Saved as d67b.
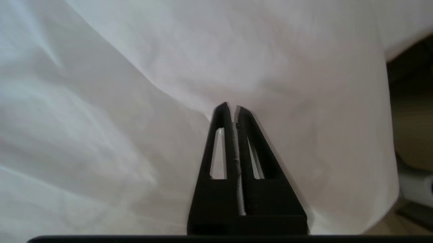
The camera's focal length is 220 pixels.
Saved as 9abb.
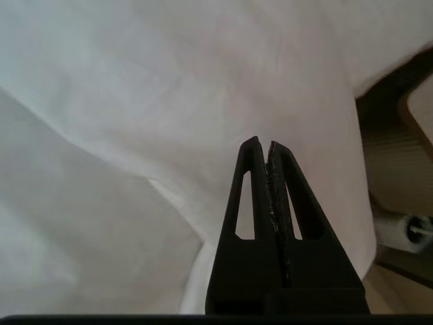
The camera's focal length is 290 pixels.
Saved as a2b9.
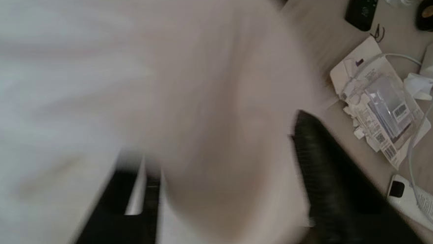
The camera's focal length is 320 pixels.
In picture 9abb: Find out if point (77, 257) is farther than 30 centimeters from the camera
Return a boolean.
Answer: False
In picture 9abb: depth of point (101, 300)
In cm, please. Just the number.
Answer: 20
